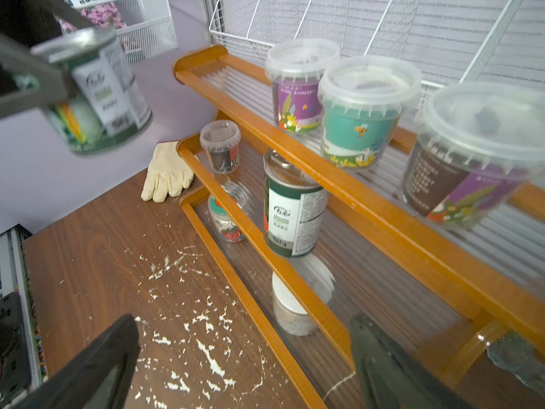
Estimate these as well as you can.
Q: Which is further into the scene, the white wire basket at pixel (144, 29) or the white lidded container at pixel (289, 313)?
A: white wire basket
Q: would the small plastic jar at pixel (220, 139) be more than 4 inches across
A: No.
